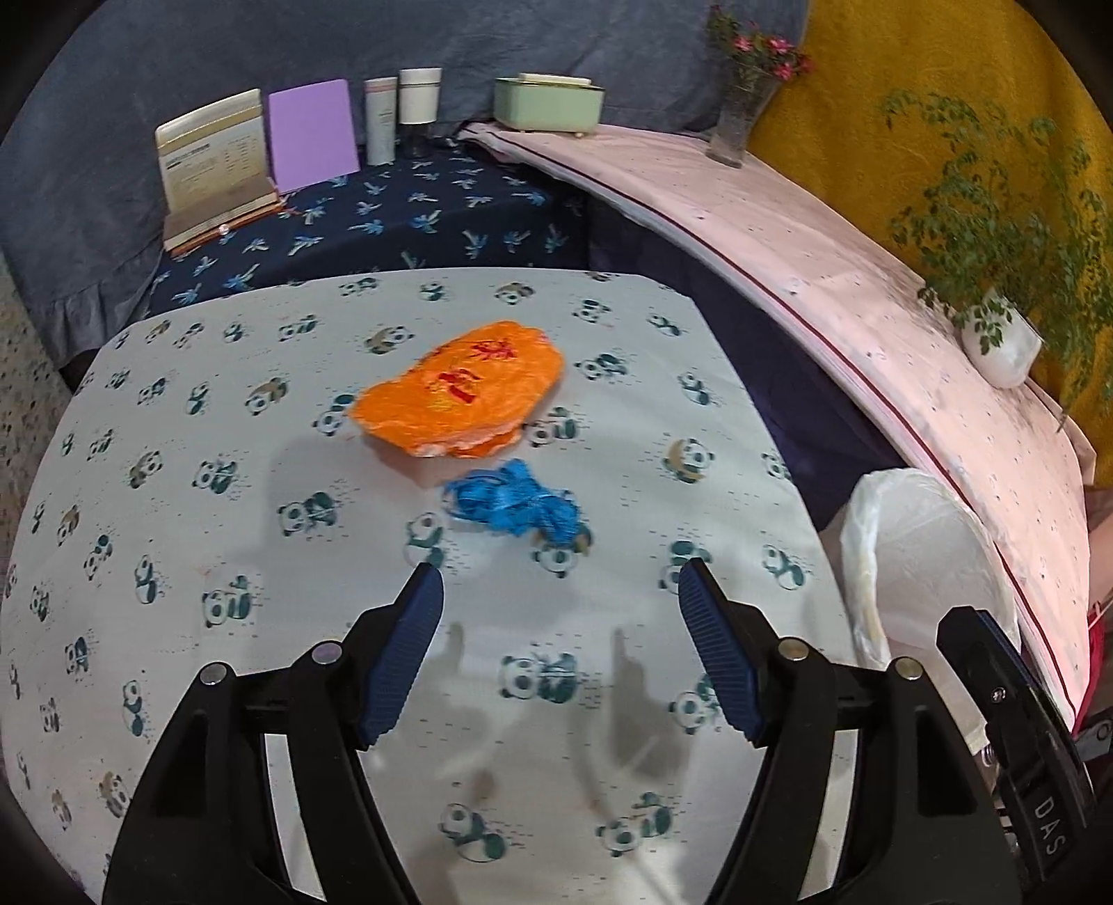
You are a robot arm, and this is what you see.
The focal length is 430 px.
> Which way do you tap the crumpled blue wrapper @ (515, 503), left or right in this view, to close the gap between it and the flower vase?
right
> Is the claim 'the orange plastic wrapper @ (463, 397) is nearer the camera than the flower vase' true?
yes
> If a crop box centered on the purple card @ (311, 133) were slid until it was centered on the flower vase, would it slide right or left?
right
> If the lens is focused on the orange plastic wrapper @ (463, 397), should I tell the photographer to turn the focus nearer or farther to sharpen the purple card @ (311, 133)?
farther
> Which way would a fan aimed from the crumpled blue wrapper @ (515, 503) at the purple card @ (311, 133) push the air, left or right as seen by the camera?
left
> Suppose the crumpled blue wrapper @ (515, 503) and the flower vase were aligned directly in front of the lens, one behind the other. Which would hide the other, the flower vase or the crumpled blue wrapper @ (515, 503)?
the crumpled blue wrapper
